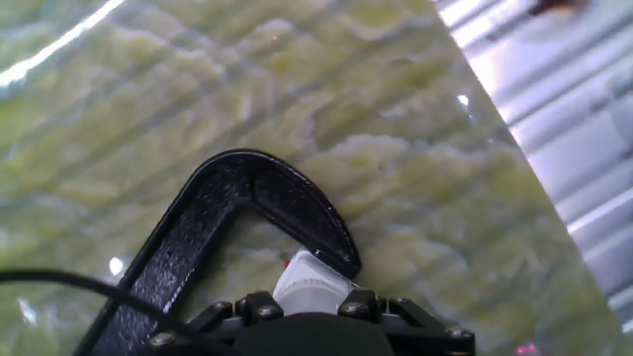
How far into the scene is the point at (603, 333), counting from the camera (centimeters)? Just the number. 31.5
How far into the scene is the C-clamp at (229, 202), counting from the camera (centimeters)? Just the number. 31.7
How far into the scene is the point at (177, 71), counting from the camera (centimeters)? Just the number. 33.4
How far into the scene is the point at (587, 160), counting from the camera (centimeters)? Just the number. 31.5
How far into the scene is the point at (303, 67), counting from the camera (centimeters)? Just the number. 32.7
